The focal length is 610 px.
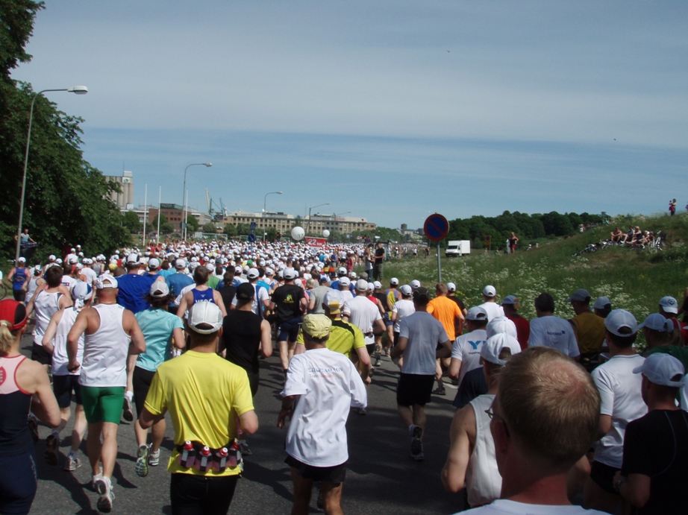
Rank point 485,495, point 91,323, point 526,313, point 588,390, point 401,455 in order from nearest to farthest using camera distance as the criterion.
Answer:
point 588,390
point 485,495
point 91,323
point 401,455
point 526,313

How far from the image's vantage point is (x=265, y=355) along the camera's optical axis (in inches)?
268

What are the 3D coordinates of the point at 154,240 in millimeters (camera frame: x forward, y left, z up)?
(52531, 16422, 1484)

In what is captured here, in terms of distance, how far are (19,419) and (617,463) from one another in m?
3.97

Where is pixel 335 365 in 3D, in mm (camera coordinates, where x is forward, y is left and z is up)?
(4520, 64, -805)

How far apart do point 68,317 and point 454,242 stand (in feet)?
214

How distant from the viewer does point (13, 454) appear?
11.8 ft

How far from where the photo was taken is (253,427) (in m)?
3.59

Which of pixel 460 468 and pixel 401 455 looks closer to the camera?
pixel 460 468

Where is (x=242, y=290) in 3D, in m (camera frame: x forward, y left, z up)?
(6.77, 1.13, -0.37)

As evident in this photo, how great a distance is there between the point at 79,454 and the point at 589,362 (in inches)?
246

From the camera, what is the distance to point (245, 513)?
16.9ft

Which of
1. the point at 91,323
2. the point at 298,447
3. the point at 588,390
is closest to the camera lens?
the point at 588,390

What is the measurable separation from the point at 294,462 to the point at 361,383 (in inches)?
29.7

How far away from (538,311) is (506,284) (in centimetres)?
1567

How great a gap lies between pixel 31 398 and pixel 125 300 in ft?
18.7

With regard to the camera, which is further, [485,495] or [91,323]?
[91,323]

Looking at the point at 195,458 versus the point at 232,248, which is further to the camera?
the point at 232,248

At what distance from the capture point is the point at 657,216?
4000cm

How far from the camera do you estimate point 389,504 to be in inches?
213

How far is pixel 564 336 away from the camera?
702 centimetres

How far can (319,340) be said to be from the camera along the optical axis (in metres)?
4.56

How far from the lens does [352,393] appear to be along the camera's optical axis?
15.1 ft
